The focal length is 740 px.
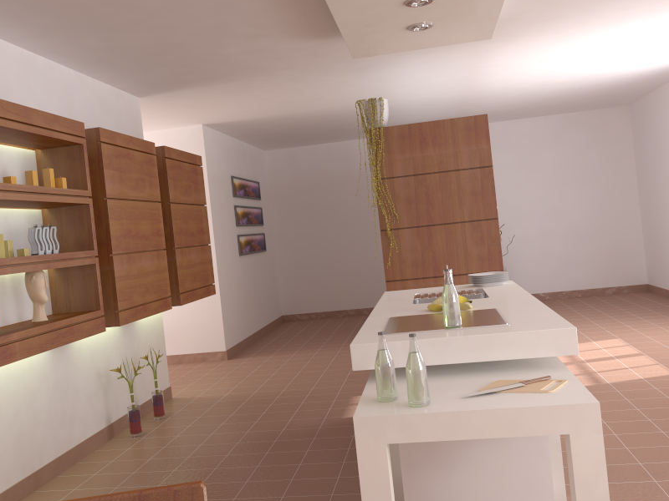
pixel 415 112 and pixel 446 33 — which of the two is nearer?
pixel 446 33

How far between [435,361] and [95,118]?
3.44 m

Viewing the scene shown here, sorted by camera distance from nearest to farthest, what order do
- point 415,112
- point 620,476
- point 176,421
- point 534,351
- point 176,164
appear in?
1. point 534,351
2. point 620,476
3. point 176,421
4. point 176,164
5. point 415,112

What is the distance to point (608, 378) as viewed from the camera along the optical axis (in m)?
5.32

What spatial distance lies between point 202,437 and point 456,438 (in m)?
2.82

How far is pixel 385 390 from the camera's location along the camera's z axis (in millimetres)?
2494

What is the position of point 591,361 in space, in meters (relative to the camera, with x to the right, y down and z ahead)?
(2.02, 0.88, 5.94)

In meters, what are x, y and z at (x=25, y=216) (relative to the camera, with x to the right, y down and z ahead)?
(-1.70, -0.19, 4.01)

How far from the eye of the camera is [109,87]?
546 cm

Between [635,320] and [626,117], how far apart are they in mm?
3464

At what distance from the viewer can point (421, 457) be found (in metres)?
2.79

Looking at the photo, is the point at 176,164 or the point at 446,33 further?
the point at 176,164

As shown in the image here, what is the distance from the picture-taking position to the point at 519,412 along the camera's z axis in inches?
89.5

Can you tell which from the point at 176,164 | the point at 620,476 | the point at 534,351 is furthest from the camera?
the point at 176,164

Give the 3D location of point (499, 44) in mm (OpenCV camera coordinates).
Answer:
(1236, -1547, 5594)

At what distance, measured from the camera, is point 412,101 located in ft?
25.4

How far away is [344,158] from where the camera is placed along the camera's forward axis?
10542 mm

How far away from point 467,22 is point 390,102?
3.33 meters

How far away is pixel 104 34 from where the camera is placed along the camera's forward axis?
4.19m

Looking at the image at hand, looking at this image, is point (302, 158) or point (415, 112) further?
point (302, 158)

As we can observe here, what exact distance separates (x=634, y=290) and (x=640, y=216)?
0.99 m

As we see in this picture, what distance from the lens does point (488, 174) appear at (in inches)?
224

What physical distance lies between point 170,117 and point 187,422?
3177mm
